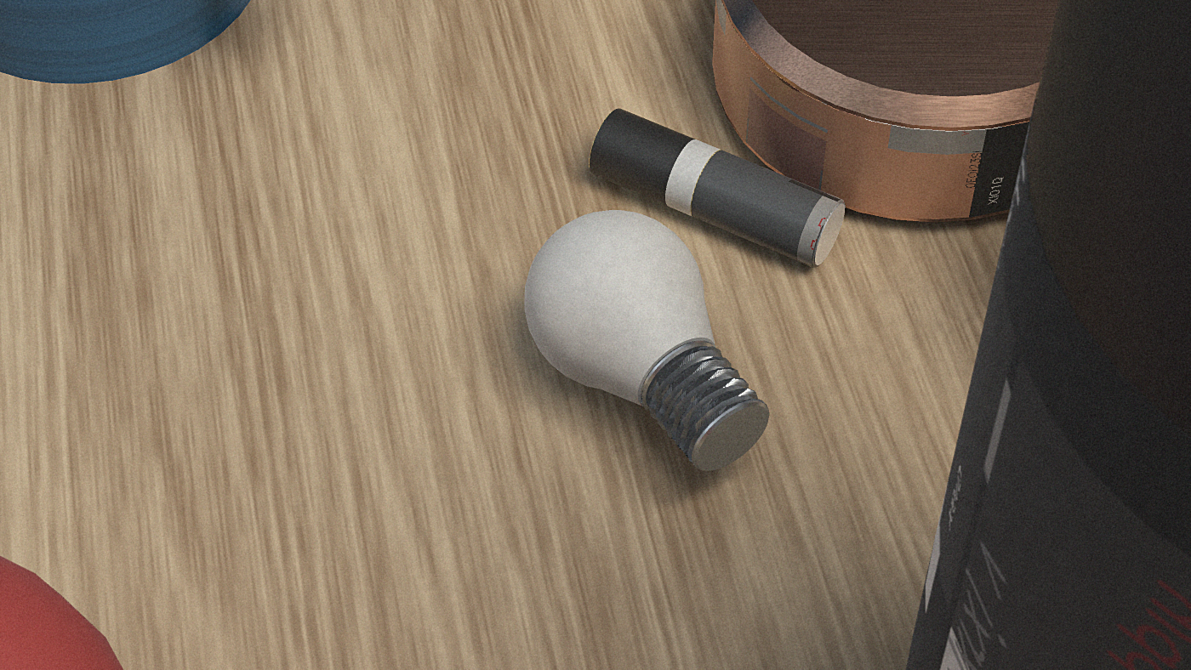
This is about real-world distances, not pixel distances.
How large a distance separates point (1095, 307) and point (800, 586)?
0.563 ft

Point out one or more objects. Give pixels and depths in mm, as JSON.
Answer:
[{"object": "battery", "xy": [717, 187], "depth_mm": 399}]

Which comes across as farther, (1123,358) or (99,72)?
(99,72)

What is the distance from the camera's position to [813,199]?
1.295 feet

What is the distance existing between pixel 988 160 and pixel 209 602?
16.6 cm

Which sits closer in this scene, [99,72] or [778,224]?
[778,224]

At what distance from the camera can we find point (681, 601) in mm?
358

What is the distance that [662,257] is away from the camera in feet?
1.199

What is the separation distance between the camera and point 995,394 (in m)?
0.228

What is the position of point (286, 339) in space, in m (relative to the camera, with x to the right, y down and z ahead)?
(-0.059, 0.001, 0.393)

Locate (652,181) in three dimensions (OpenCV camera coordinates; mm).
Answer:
(11, -30, 404)

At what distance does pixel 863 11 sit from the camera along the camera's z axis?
0.396m

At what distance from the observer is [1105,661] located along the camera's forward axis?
0.733 feet

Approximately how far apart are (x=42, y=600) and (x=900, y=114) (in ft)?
0.594

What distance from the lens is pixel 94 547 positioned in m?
0.366

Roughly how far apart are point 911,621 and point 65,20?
0.209 m

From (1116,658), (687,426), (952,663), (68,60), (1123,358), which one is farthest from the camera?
(68,60)

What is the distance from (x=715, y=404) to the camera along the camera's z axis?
0.354 m
